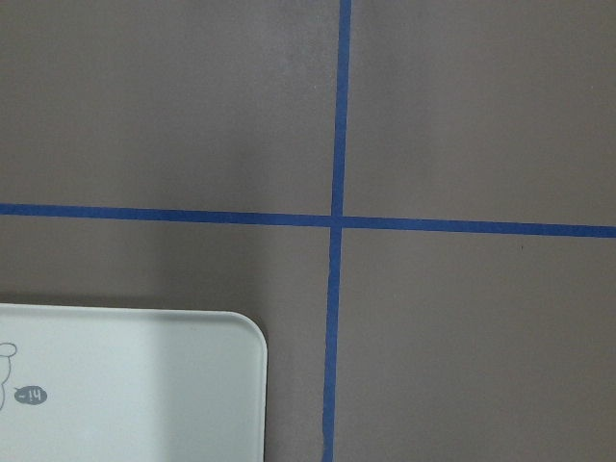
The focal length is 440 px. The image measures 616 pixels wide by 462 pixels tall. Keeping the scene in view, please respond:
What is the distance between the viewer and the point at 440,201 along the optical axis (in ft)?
1.276

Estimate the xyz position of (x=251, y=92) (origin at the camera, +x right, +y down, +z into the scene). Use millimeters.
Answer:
(-50, -120, 390)

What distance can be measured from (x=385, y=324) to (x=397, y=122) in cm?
17.7

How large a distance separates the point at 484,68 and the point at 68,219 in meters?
0.388

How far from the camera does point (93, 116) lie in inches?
15.31

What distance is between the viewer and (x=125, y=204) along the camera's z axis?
1.270 ft

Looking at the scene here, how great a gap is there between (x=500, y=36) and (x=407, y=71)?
0.290ft

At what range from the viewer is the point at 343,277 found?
0.387 metres

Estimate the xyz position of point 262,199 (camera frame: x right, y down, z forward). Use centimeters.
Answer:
(-4.0, -2.6, 38.8)

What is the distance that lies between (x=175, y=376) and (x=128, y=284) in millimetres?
90

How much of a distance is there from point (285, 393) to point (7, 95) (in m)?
0.357

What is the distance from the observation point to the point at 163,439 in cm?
38.0

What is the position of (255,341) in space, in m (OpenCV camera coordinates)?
(-0.045, 0.096, 0.382)

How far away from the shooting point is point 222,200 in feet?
1.272

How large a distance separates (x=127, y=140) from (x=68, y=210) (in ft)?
0.260

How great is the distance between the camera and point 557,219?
1.278 feet

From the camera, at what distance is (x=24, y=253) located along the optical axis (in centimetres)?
38.5

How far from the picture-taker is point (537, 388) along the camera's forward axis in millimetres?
386
